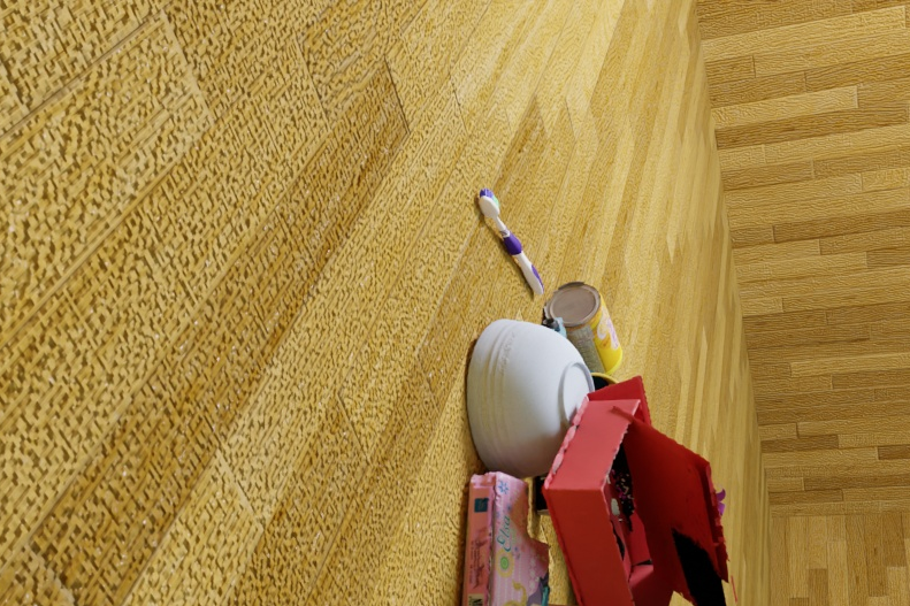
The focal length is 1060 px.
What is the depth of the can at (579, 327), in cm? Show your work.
Edges: (553, 291), (621, 363)
Actual size parallel to the image plane ≈ 11.1 cm
Size in the image = √((621 − 553)² + (363 − 291)²) = 99 px
Depth = focal length × actual size / size in the image = 1060 × 11.1 / 99 = 118.8 cm
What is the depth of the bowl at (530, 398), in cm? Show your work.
Edges: (526, 321), (526, 478)
Actual size parallel to the image plane ≈ 14.3 cm
Size in the image = 478 − 321 = 157 px
Depth = focal length × actual size / size in the image = 1060 × 14.3 / 157 = 96.5 cm
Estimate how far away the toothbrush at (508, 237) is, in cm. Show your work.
Edges: (480, 191), (542, 294)
Actual size parallel to the image plane ≈ 12.0 cm
Size in the image = √((542 − 480)² + (294 − 191)²) = 120 px
Depth = focal length × actual size / size in the image = 1060 × 12.0 / 120 = 106.0 cm
